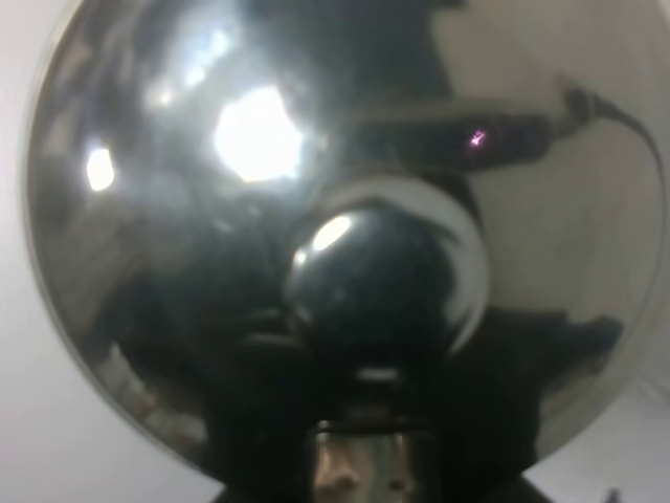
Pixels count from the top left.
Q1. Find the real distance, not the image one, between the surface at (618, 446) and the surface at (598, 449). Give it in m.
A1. About 0.008 metres

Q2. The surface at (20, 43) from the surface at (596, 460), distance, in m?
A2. About 0.247 metres

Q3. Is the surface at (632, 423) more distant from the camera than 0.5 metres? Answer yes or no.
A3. No

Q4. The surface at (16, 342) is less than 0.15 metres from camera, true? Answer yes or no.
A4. No

